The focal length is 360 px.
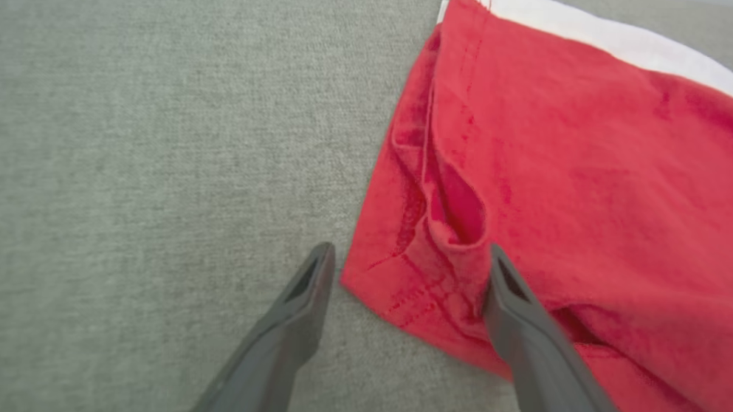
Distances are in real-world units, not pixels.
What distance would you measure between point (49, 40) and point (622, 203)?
203 mm

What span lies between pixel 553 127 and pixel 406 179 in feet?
0.21

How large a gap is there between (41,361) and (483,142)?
13.4 cm

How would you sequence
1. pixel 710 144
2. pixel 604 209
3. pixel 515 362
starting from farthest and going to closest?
pixel 710 144 > pixel 604 209 > pixel 515 362

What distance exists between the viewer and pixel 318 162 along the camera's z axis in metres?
0.11

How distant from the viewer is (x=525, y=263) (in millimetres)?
103

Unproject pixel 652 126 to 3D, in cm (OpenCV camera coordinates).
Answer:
(11.9, -3.3, 13.9)

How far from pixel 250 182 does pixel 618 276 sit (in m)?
0.11

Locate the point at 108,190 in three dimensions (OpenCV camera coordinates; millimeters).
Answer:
(-70, -4, 103)

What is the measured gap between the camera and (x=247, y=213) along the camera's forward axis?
0.10 m

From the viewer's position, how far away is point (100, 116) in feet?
0.38

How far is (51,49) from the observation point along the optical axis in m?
0.13

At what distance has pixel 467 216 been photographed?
10.4 centimetres

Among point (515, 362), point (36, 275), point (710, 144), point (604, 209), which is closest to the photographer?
point (515, 362)

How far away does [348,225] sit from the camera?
104 millimetres

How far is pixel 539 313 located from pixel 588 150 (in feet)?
0.28

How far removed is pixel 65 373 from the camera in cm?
8.3

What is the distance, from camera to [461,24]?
151 mm

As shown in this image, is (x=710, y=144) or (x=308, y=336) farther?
(x=710, y=144)

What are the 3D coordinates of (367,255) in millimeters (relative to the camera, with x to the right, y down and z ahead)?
(0, 14, 102)

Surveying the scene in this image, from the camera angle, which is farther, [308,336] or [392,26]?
[392,26]

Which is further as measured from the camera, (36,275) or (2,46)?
(2,46)
